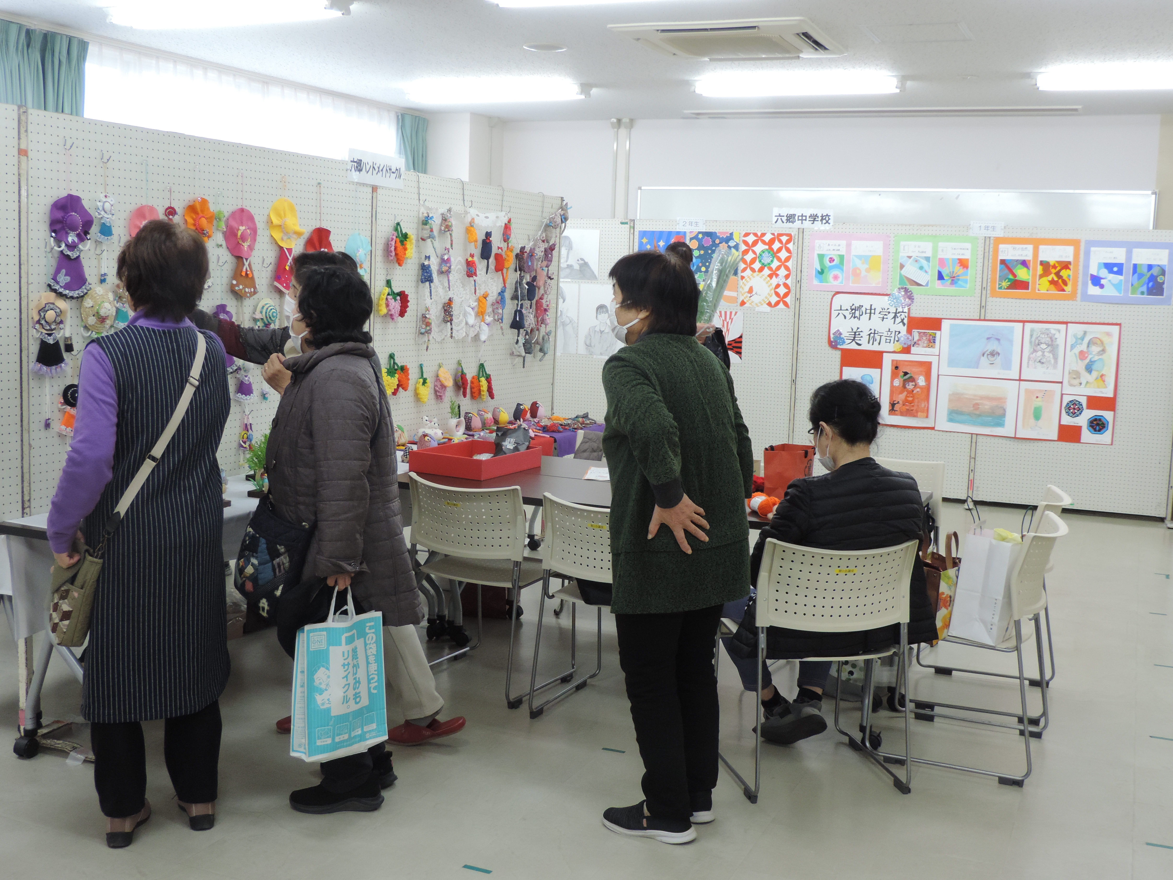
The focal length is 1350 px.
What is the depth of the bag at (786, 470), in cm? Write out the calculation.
Edge pixels: (781, 443), (781, 499)
Real size ≈ 19.1 cm
Size in the image = 499 − 443 = 56 px
Distance from the camera = focal length × real size / size in the image = 1350 × 19.1 / 56 = 460.4 cm
